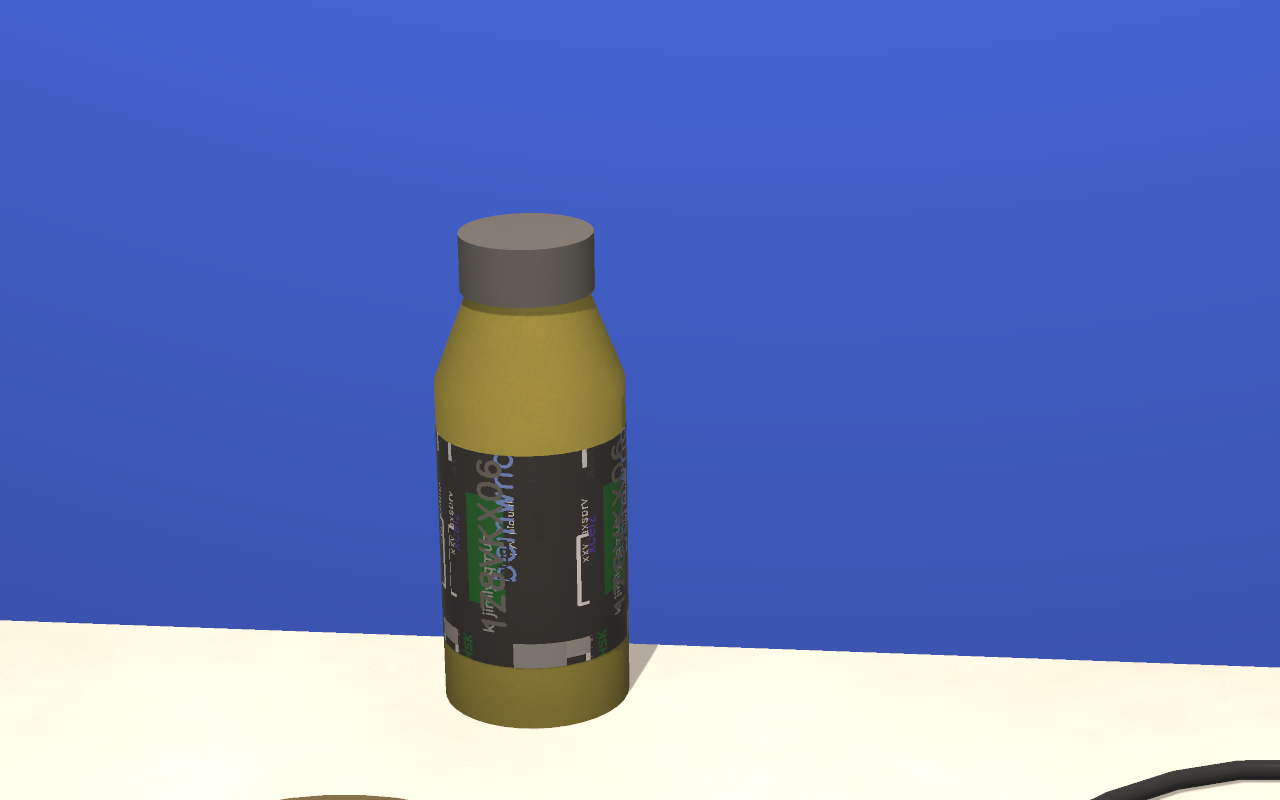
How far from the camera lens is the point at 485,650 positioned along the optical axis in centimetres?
59.1

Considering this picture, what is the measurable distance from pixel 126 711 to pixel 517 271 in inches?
5.54

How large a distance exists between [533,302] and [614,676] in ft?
0.30

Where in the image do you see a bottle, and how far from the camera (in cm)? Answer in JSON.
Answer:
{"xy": [532, 481], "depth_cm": 57.5}

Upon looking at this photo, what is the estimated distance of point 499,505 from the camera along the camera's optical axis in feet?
1.90

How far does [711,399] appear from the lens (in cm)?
89.2

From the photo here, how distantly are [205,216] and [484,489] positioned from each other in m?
0.34

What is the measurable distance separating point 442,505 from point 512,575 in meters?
0.02

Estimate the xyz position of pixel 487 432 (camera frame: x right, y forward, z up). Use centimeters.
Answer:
(-3.3, 57.3, -0.7)

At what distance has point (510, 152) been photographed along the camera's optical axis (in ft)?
2.86

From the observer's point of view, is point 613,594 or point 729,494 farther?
point 729,494

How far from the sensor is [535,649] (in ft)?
1.93

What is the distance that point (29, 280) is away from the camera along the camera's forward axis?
90.5 centimetres

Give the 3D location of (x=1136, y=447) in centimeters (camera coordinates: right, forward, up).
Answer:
(16.6, 88.0, -1.6)

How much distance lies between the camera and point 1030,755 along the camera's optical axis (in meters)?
0.58

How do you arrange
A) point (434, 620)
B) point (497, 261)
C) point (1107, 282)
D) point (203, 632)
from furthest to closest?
1. point (434, 620)
2. point (1107, 282)
3. point (203, 632)
4. point (497, 261)

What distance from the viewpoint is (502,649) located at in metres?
0.59

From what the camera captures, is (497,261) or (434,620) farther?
(434,620)
